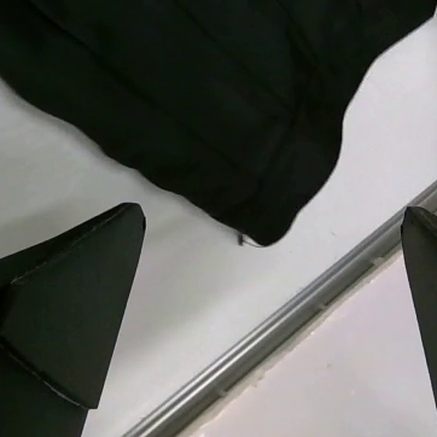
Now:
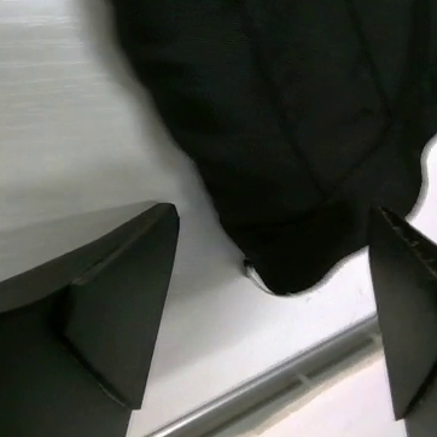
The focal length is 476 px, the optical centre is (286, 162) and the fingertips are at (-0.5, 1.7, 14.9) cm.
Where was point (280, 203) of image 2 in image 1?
[231, 196]
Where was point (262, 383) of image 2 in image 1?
[286, 318]
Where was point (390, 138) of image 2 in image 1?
[298, 127]
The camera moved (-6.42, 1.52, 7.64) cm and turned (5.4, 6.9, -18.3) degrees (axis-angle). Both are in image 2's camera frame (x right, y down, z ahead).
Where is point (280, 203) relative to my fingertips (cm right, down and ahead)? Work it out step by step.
Match in image 1: (231, 196)
Lens distortion: small
With the camera's turn undone = (231, 196) rotated by (-5.4, -6.9, 18.3) degrees = (156, 213)
Parallax in x = 156 - 280 = -124 px
Pixels from centre = 156 - 286 = -130 px
Depth = (focal length * move right - pixels from centre * move ahead) / parallax = (476 * (-6.42) - (-130) * 7.64) / (-124) = (-3055.92 - (-993.2)) / (-124) = -2062.72 / (-124) = 16.6 cm
Right of the camera = (x - centre x) * depth / focal length = (280 - 286) * 16.6 / 476 = -0.2 cm
Down from the camera = (y - centre y) * depth / focal length = (203 - 162) * 16.6 / 476 = 1.4 cm
Offset = (right, down, depth) - fingertips = (-0.2, 1.4, 16.6) - (-0.5, 1.7, 14.9) = (0.3, -0.3, 1.7) cm
Between the fingers? maybe
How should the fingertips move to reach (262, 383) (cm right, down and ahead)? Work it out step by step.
Match in image 1: (286, 318)
Lens distortion: small
With the camera's turn undone = (286, 318) rotated by (-5.4, -6.9, 18.3) degrees = (169, 354)
Parallax in x = 169 - 262 = -93 px
Pixels from centre = 169 - 286 = -117 px
Depth = (focal length * move right - pixels from centre * move ahead) / parallax = (476 * (-6.42) - (-117) * 7.64) / (-93) = (-3055.92 - (-893.88)) / (-93) = -2162.04 / (-93) = 23.2 cm
Right of the camera = (x - centre x) * depth / focal length = (262 - 286) * 23.2 / 476 = -1.2 cm
Down from the camera = (y - centre y) * depth / focal length = (383 - 162) * 23.2 / 476 = 10.8 cm
Offset = (right, down, depth) - fingertips = (-1.2, 10.8, 23.2) - (-0.5, 1.7, 14.9) = (-0.7, 9.1, 8.3) cm
Between the fingers? no
